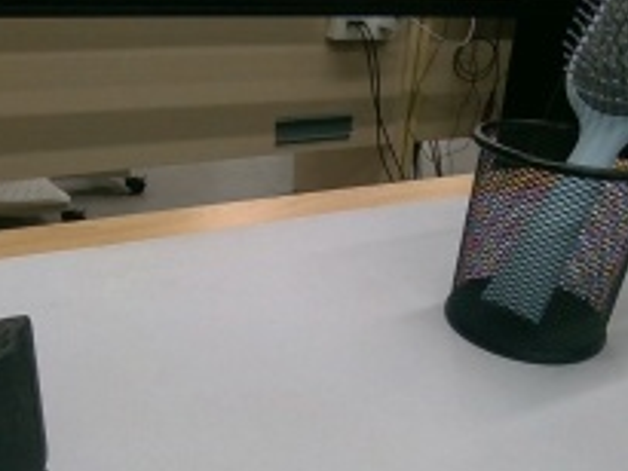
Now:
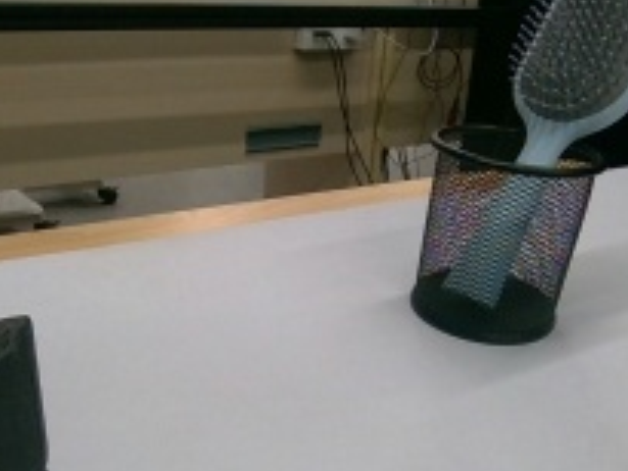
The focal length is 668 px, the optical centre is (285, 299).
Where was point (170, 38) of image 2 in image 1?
[200, 26]
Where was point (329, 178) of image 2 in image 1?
[359, 172]
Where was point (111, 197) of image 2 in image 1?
[139, 187]
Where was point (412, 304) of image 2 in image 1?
[446, 315]
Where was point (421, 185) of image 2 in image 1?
[458, 183]
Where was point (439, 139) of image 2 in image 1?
[482, 134]
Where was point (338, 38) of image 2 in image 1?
[372, 27]
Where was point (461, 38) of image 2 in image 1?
[499, 28]
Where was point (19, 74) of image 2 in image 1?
[48, 62]
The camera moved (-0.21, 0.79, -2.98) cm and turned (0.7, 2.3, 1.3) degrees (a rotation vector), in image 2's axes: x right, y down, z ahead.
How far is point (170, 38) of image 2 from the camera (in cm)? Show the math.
In image 1: (200, 26)
Lens distortion: small
With the camera's turn undone = (200, 26) rotated by (-0.7, -2.3, -1.3) degrees = (167, 36)
Parallax in x = 167 - 170 = -3 px, too small to triangulate
Depth by eye ≈ 142.5 cm
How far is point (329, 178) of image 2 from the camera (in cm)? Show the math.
In image 1: (359, 172)
Lens distortion: small
With the camera's turn undone = (359, 172) rotated by (-0.7, -2.3, -1.3) degrees = (329, 180)
Parallax in y = 180 - 178 = 2 px, too small to triangulate
Depth by eye ≈ 183.0 cm
